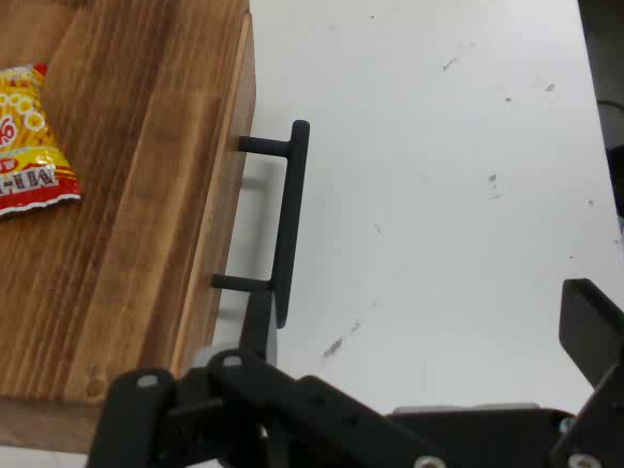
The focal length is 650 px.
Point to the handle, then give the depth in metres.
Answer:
[290,221], 0.482 metres

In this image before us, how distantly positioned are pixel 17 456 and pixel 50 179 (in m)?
0.19

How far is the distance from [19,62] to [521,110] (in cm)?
43.8

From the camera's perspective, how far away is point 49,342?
1.157ft

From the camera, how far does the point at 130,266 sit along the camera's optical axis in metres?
0.38

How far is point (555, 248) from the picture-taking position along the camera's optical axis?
54.3 cm

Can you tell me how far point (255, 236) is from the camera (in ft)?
1.77

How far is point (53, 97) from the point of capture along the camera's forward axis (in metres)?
0.44

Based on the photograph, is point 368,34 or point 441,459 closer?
point 441,459

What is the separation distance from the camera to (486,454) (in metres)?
0.11

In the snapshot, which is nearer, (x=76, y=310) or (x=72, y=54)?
(x=76, y=310)

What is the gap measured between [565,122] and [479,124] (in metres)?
0.08

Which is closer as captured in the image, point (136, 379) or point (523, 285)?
point (136, 379)

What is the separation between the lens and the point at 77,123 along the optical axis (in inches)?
16.79

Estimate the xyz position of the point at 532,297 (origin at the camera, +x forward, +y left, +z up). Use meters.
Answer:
(0.518, -0.174, -0.050)

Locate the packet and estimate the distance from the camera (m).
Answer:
(9, 150), 0.382 m

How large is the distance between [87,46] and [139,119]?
80 mm

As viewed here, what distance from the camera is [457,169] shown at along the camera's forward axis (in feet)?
1.91

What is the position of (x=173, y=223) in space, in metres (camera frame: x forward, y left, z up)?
(0.394, 0.084, 0.007)
